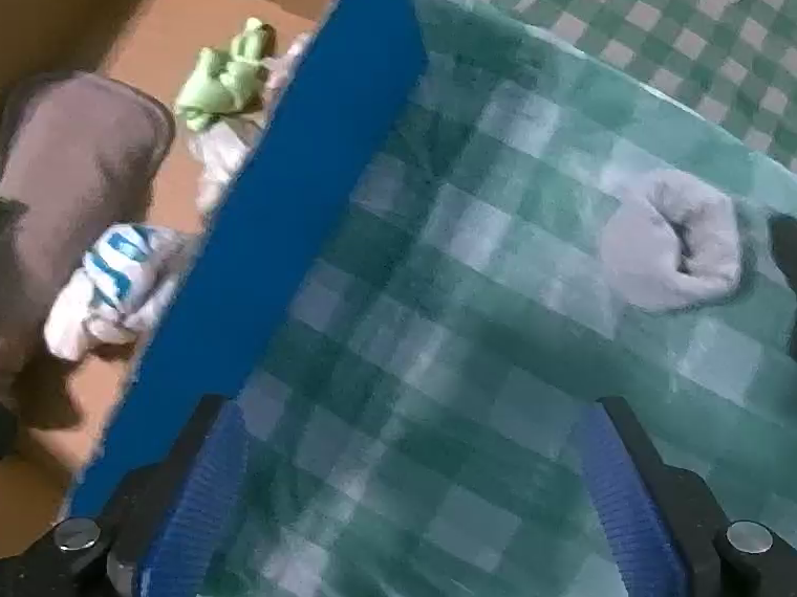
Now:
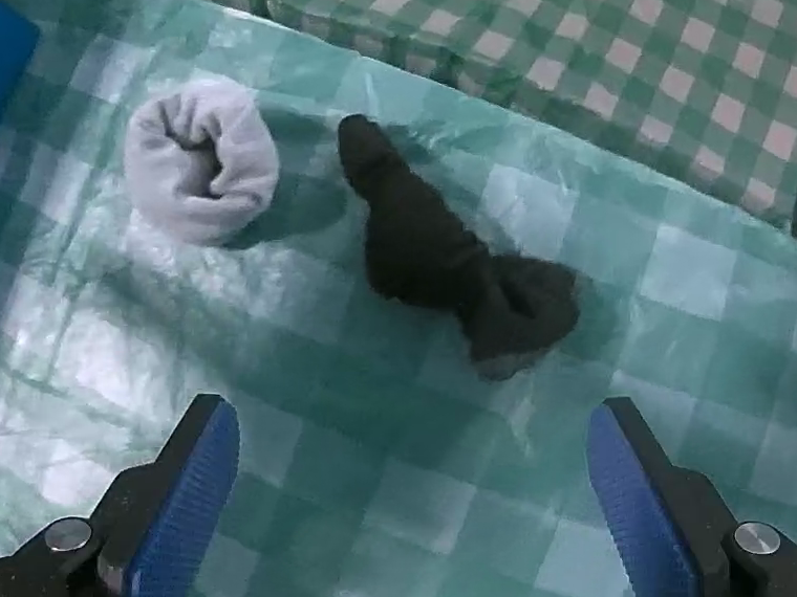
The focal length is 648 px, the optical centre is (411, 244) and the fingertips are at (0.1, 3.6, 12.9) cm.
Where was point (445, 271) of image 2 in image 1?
out of view
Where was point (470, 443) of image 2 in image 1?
out of view
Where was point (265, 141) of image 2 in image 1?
[735, 233]
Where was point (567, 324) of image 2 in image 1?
out of view
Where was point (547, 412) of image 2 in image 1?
out of view
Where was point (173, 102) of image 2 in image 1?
[664, 184]
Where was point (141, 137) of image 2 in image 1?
[648, 213]
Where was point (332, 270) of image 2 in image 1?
[745, 338]
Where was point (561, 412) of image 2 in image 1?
out of view
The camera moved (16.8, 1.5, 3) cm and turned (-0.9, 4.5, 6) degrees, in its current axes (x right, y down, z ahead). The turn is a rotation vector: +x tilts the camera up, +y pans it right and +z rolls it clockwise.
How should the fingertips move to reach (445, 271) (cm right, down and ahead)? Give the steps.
Same point in image 1: out of view, so can't triangulate
Estimated depth ~ 21.8 cm
Right of the camera = (x - centre x) * depth / focal length = (445 - 411) * 21.8 / 648 = 1.1 cm
Down from the camera = (y - centre y) * depth / focal length = (271 - 244) * 21.8 / 648 = 0.9 cm
Offset = (right, down, depth) - fingertips = (1.1, 0.9, 21.8) - (0.1, 3.6, 12.9) = (1.0, -2.7, 8.9) cm
Between the fingers? no
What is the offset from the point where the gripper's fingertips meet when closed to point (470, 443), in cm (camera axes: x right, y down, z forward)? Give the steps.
Same point in image 1: out of view, so can't triangulate
Estimated depth ~ 23.6 cm
Right of the camera ~ 2.2 cm
Down from the camera ~ 7.5 cm
Offset = (right, down, depth) - fingertips = (2.2, 7.5, 23.6) - (0.1, 3.6, 12.9) = (2.1, 3.9, 10.7) cm
Between the fingers? no
